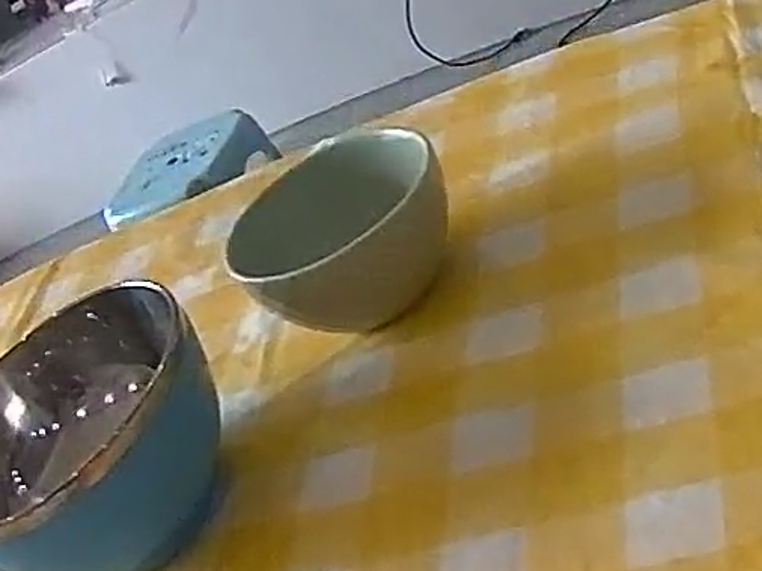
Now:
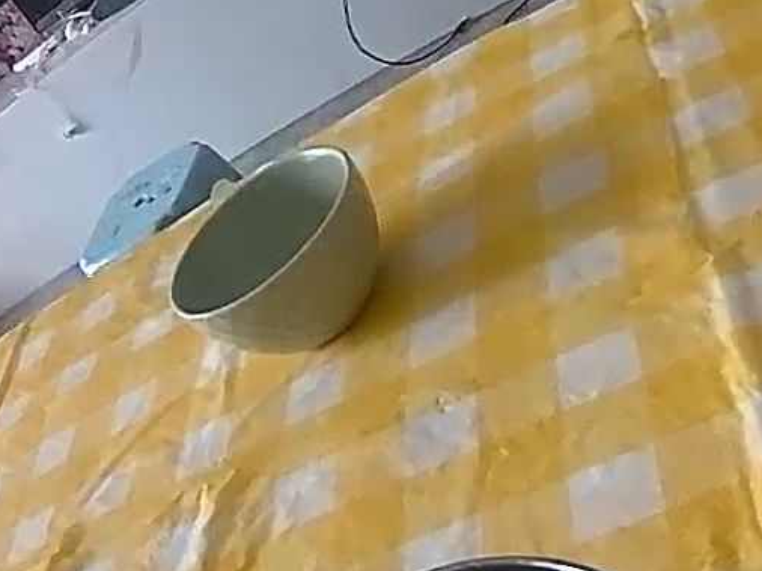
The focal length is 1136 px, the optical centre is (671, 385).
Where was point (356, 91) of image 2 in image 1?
[408, 83]
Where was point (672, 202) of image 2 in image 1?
[756, 238]
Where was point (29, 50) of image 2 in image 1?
out of view
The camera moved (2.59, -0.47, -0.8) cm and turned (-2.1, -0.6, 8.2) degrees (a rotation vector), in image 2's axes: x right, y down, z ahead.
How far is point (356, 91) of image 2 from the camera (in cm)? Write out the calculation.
In image 1: (408, 83)
Lens distortion: too large to triangulate
Depth ~ 156.0 cm
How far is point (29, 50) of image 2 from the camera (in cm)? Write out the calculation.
In image 1: out of view, so can't triangulate
Depth ~ 163.9 cm
